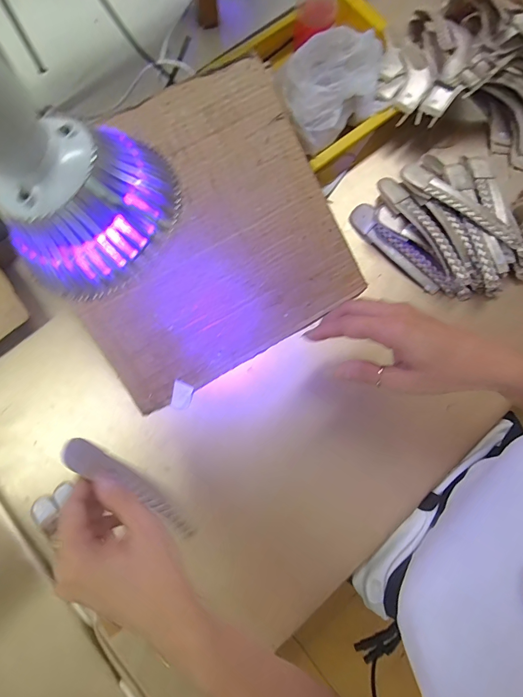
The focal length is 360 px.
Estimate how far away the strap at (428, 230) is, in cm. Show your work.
Endpoints: (380, 179), (469, 293)
True size ≈ 16.6 cm
Size in the image = √((469 − 380)² + (293 − 179)²) = 145 px
Distance from the camera = focal length × true size ÷ size in the image = 360 × 16.6 ÷ 145 = 41.2 cm
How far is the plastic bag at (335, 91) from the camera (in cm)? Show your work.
Endpoints: (289, 114), (383, 46)
True size ≈ 13.9 cm
Size in the image = √((383 − 289)² + (114 − 46)²) = 116 px
Distance from the camera = focal length × true size ÷ size in the image = 360 × 13.9 ÷ 116 = 43.1 cm
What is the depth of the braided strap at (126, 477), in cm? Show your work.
Endpoints: (62, 450), (193, 532)
True size ≈ 13.2 cm
Size in the image = √((193 − 62)² + (532 − 450)²) = 155 px
Distance from the camera = focal length × true size ÷ size in the image = 360 × 13.2 ÷ 155 = 30.7 cm
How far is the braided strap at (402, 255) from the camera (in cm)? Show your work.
Endpoints: (359, 205), (451, 296)
True size ≈ 15.7 cm
Size in the image = √((451 − 359)² + (296 − 205)²) = 129 px
Distance from the camera = focal length × true size ÷ size in the image = 360 × 15.7 ÷ 129 = 43.8 cm
